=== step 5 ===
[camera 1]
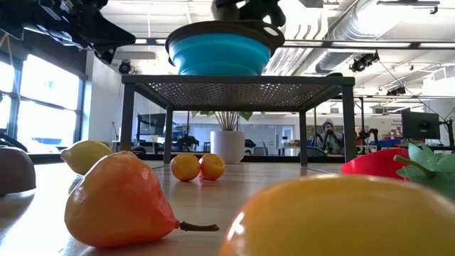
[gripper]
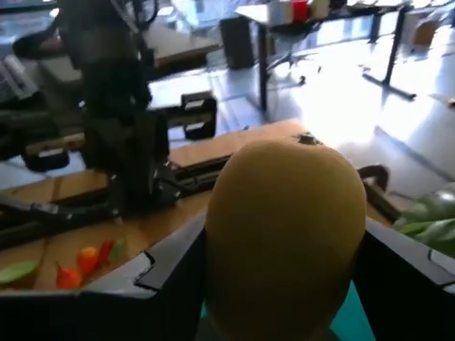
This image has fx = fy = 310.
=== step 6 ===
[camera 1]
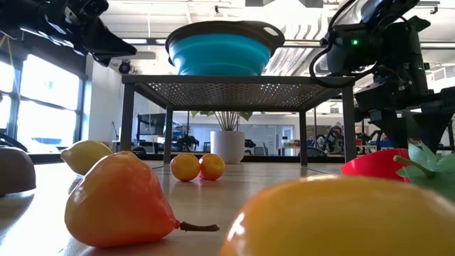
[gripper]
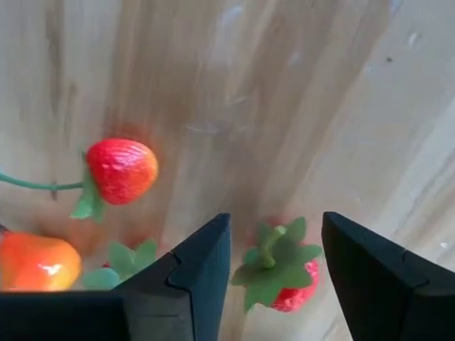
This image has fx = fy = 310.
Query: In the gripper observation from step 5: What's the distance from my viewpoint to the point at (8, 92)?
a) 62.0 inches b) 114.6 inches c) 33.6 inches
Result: c
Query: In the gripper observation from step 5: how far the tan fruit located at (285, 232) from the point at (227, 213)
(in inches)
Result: 0.7 inches
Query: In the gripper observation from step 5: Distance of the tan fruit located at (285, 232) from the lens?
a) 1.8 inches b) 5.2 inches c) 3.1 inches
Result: c
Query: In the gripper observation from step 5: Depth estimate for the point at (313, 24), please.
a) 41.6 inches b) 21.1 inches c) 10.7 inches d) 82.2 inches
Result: d
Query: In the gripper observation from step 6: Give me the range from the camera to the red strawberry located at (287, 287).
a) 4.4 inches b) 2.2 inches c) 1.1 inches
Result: a
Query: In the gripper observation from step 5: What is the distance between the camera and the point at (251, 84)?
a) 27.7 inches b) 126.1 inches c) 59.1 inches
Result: b
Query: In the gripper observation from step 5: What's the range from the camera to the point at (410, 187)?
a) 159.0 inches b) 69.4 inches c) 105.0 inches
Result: b
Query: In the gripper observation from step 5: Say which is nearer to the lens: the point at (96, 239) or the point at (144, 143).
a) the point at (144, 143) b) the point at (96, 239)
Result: a
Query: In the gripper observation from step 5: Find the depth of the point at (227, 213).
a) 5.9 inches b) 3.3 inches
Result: b
